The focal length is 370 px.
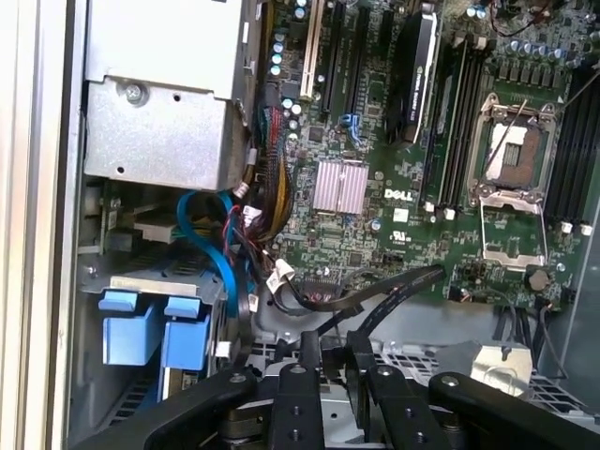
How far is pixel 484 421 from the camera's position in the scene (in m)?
0.097

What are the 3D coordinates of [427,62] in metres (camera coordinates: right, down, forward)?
(0.085, -0.112, 0.247)

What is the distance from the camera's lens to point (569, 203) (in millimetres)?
343

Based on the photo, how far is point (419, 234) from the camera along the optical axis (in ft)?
1.119

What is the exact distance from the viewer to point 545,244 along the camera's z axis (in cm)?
32.2

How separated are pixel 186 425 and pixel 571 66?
0.411 metres

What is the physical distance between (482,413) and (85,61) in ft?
0.658

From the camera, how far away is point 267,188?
0.820 ft

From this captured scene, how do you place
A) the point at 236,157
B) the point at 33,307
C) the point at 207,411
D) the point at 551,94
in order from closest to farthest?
the point at 207,411 → the point at 33,307 → the point at 236,157 → the point at 551,94

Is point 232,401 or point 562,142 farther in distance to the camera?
point 562,142

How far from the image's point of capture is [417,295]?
36.2 centimetres

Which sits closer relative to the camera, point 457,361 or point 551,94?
point 457,361

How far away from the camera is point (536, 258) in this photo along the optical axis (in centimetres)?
32.2

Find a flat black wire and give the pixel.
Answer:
[398,286]

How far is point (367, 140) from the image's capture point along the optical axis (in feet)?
1.063

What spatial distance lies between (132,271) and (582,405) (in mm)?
375

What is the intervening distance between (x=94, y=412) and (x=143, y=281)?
10.9 centimetres

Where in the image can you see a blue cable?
[225,269]

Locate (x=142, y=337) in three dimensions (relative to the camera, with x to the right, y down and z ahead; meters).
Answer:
(-0.083, 0.057, 0.194)
